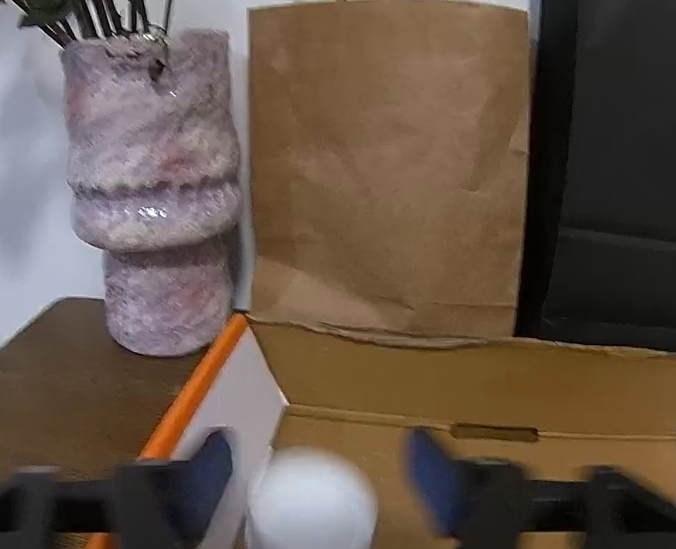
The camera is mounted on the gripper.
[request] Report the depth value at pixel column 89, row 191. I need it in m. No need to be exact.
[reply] The camera is 0.32 meters from pixel column 89, row 191.
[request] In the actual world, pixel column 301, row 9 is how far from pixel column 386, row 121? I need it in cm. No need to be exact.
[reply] It's about 11 centimeters.
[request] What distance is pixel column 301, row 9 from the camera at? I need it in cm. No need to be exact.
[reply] That's 34 centimeters.
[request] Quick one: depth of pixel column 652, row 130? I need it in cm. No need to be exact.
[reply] Close to 28 centimeters.
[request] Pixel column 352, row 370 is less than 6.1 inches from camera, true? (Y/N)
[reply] N
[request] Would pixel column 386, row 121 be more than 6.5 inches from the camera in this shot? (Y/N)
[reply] Y
